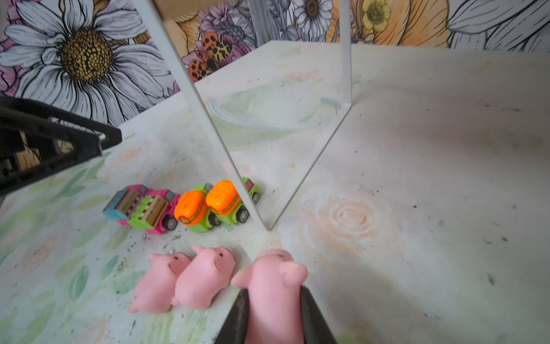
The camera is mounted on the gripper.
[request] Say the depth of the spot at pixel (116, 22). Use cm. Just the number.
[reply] 46.9
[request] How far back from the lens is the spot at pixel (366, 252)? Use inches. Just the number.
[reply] 5.9
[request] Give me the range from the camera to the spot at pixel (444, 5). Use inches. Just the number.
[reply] 12.7
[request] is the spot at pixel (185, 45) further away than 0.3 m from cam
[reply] Yes.
